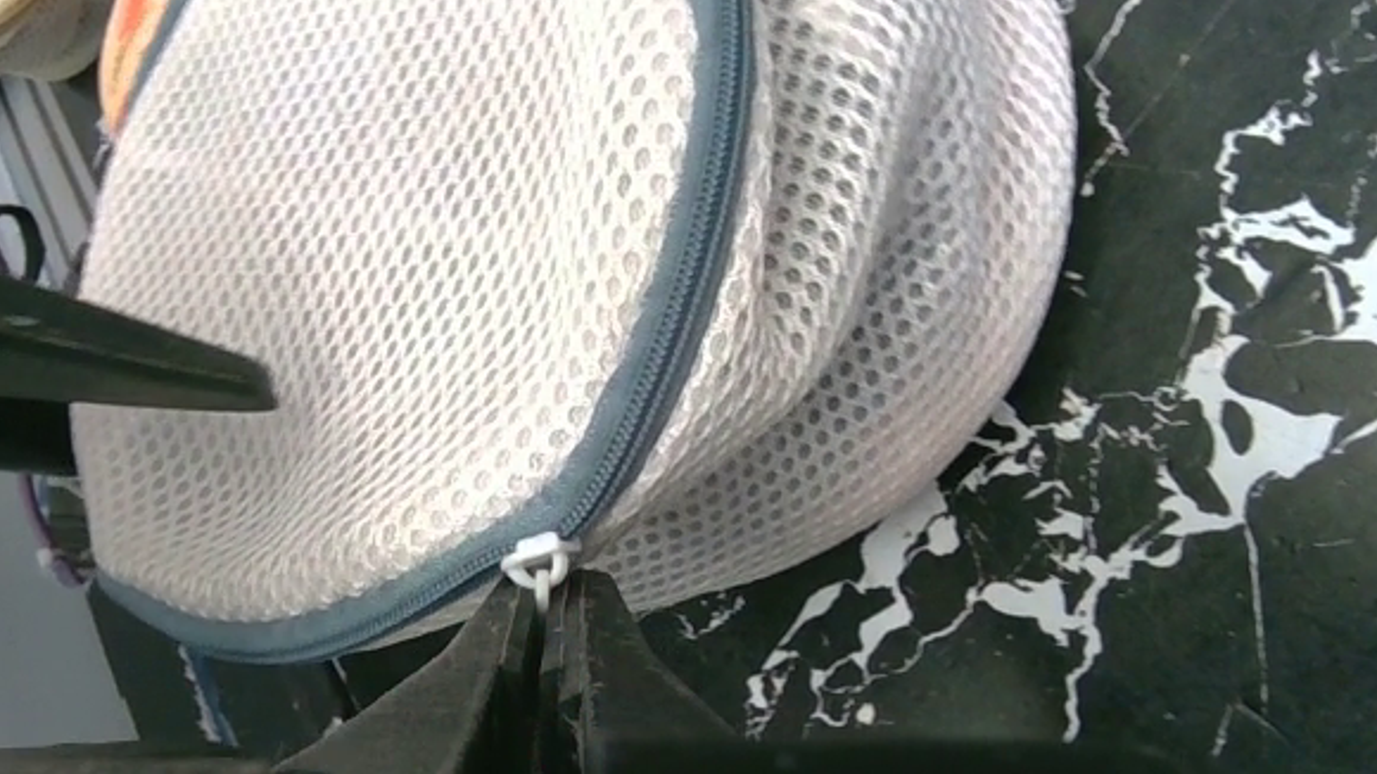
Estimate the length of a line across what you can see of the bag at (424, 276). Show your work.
Actual size ≈ 18.8 cm
Opposite edges: (84, 276), (1052, 276)
Size in pixels = 1052 - 84 = 968 px
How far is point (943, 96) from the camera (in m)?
0.158
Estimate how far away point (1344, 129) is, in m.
0.179
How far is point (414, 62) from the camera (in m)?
0.175
